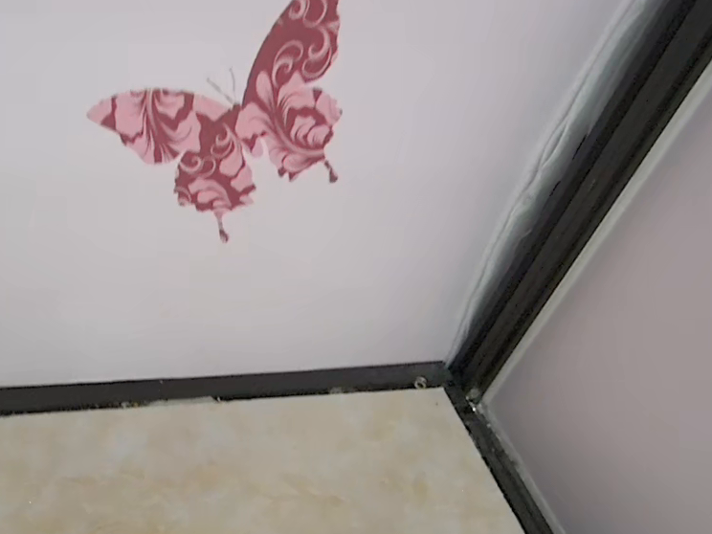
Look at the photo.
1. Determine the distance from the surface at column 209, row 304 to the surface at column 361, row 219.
Taking depth into account, the surface at column 209, row 304 and the surface at column 361, row 219 are 137 millimeters apart.
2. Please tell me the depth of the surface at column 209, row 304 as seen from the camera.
The surface at column 209, row 304 is at a depth of 518 millimeters.
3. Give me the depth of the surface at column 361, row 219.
From the lens, the surface at column 361, row 219 is about 534 millimeters away.
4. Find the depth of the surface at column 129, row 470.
The z-distance from the camera to the surface at column 129, row 470 is 433 millimeters.
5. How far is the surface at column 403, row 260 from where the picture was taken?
The surface at column 403, row 260 lies at roughly 576 millimeters from the camera.
